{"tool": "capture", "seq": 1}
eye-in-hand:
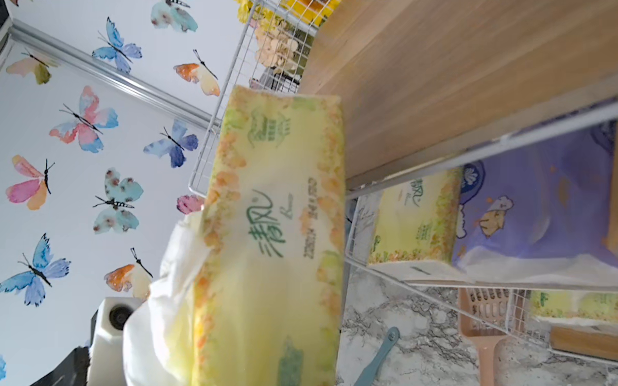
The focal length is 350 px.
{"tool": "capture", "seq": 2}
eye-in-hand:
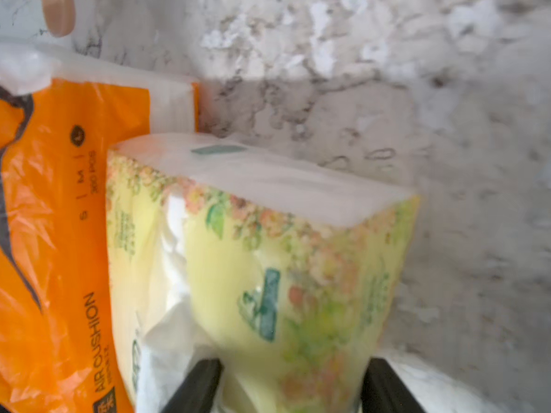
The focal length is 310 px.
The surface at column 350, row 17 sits 95 millimetres from the camera.
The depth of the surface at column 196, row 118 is 132 millimetres.
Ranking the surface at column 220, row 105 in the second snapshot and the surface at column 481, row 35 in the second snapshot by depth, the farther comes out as the surface at column 220, row 105 in the second snapshot.
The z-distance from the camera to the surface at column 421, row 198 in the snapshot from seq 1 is 314 millimetres.
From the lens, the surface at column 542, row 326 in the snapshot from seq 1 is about 490 millimetres away.
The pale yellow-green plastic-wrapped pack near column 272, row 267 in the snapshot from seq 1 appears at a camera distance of 79 millimetres.
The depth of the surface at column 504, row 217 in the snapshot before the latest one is 250 millimetres.
